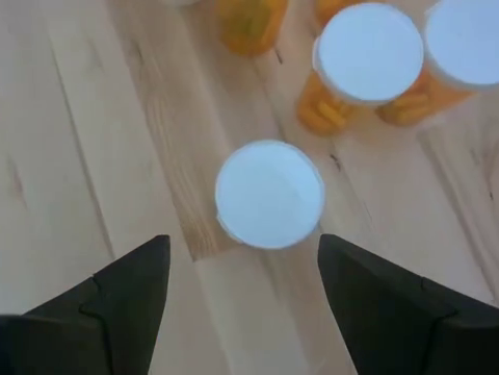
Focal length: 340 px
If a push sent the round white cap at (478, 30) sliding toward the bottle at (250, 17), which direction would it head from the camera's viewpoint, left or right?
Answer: left
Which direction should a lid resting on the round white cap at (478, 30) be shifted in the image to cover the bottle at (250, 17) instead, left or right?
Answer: left
